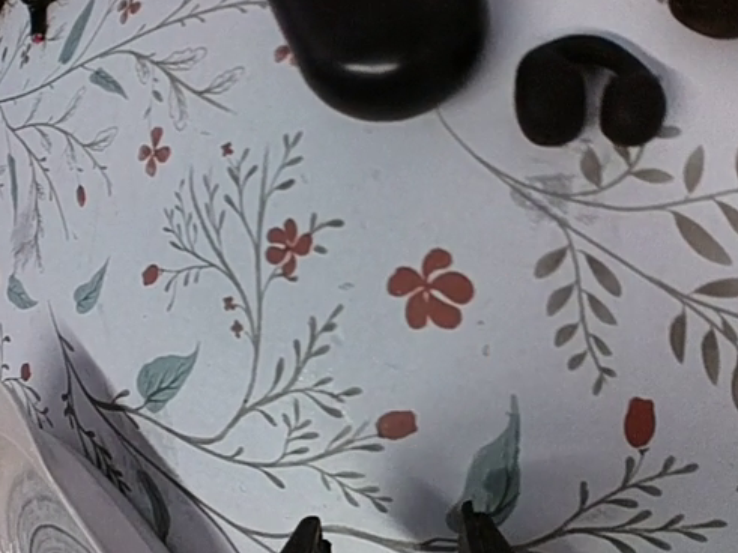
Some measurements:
Query: Quick check: how far is the surface at (586,435) from the surface at (498,23), in inches?
Result: 3.3 inches
Query: Quick check: how far is the surface at (361,441) from the surface at (465,77), in inches?
Result: 3.0 inches
Query: Quick check: how far is the surface at (72,21) from the surface at (728,60), in inches?
Result: 8.7 inches
